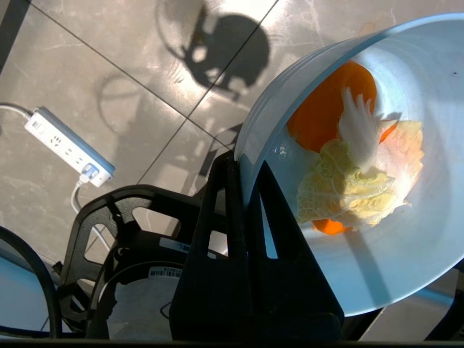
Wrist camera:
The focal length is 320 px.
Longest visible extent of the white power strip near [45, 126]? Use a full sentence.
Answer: At its longest, the white power strip near [45, 126] measures roughly 21.0cm.
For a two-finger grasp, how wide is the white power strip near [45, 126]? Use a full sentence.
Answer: To fit around the white power strip near [45, 126], the fingers should spread 6.1cm.
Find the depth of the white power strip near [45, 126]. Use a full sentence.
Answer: The range from the camera to the white power strip near [45, 126] is 67.7cm.
